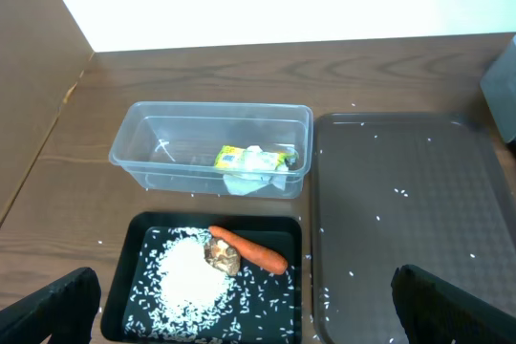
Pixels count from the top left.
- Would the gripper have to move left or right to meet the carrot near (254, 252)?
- Right
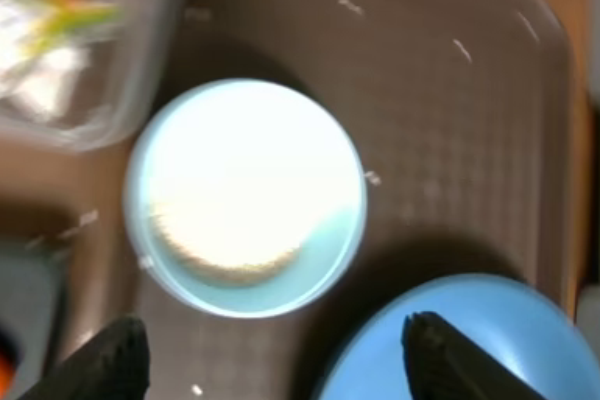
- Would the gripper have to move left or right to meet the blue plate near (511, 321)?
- Right
